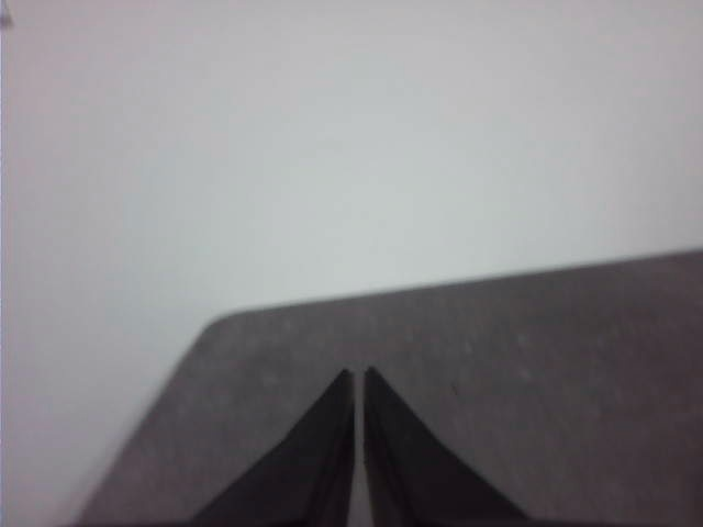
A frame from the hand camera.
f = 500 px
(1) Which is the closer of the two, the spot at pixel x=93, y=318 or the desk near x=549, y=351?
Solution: The desk near x=549, y=351.
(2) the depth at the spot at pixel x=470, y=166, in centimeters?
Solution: About 71.7 centimeters.
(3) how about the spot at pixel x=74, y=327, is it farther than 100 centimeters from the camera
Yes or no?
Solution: No.
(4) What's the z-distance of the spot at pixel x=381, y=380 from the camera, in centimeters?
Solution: About 11.4 centimeters.
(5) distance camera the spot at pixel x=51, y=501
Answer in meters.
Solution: About 0.903 meters.
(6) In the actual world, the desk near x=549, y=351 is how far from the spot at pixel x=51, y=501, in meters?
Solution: About 0.906 meters.
